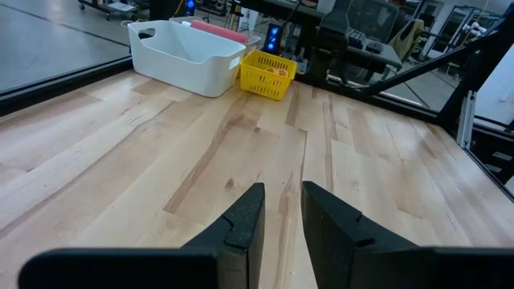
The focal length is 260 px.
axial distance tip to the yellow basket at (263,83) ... 17.6 inches
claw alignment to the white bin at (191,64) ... left: 5.1 inches, then up: 1.4 inches
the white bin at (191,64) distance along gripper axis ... 14.8 inches
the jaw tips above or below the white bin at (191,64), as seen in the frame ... below
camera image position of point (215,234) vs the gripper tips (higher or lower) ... lower
